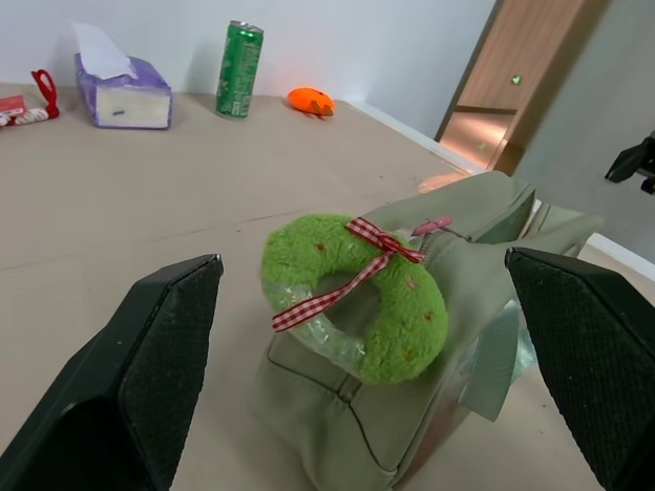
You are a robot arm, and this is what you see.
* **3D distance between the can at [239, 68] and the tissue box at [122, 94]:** 19 centimeters.
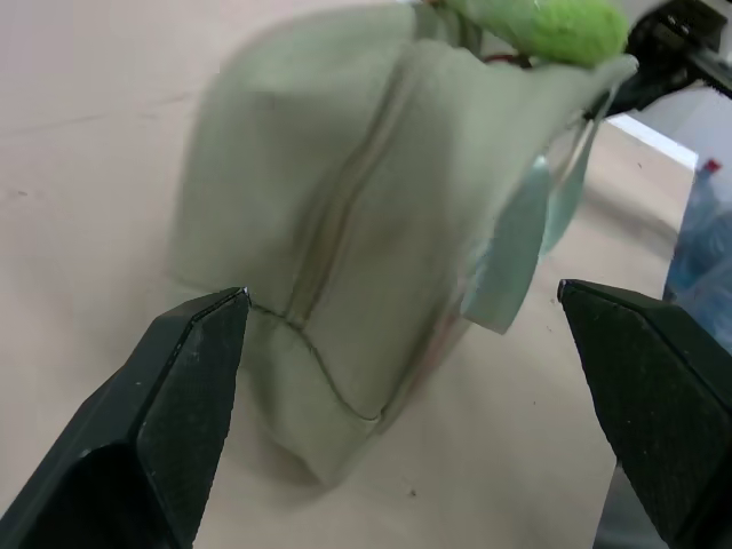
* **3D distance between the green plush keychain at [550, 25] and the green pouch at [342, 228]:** 9 centimeters.
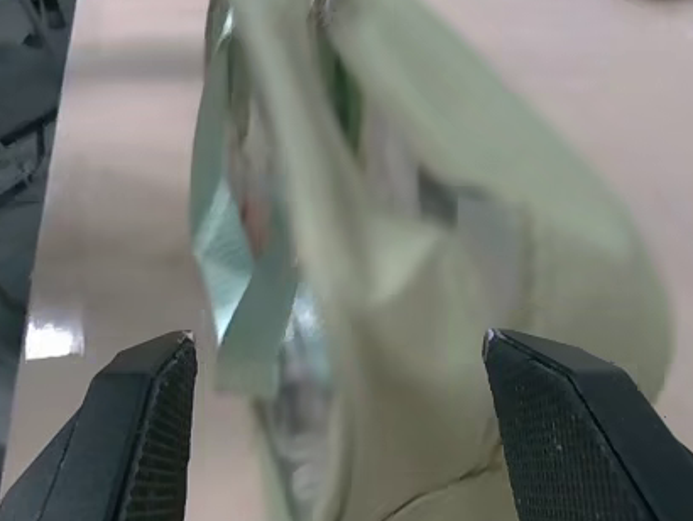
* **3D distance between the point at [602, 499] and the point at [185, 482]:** 5 centimeters.
